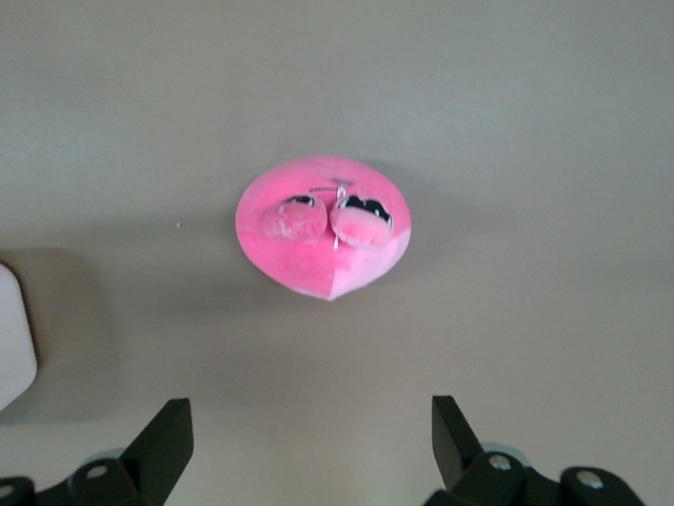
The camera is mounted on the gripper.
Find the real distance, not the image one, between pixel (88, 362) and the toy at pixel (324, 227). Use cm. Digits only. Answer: 44.7
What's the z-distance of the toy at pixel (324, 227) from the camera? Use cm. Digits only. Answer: 34.3
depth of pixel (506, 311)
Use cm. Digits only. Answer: 54.6
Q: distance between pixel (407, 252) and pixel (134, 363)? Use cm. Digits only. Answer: 41.0
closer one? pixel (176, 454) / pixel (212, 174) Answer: pixel (176, 454)
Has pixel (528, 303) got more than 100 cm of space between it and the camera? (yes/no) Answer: No.
